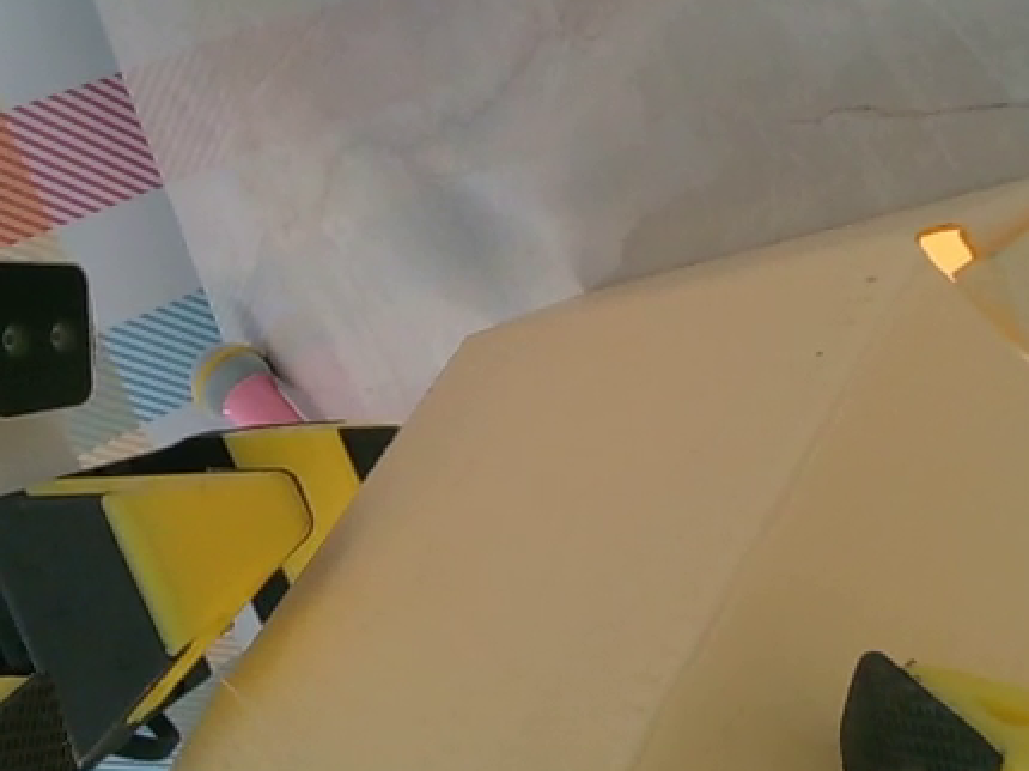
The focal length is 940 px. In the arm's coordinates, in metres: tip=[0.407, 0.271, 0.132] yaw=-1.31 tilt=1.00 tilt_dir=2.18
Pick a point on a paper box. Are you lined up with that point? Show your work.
Paper box: at (537, 707)
Spot straight below the gripper: (695, 557)
Error right in the image ≈ -0.003 m
Error up in the image ≈ -0.018 m
Image right, in the arm's axes = (cos(yaw), sin(yaw)) = (cos(-1.31), sin(-1.31)) = (0.258, -0.966)
Image up, in the arm's axes = (-sin(yaw), cos(yaw)) = (0.966, 0.258)
Move = error right * image right + error up * image up = -0.003 * (0.258, -0.966) + (-0.018) * (0.966, 0.258) = (-0.018, -0.002) m
Target = tip + move = (0.407, 0.271) + (-0.018, -0.002) = (0.389, 0.269) m
Length of the move = sqrt((-0.018)^2 + (-0.002)^2) = 0.018 m
Lined up (within 0.02 m)? 0.018 < 0.02, so yes
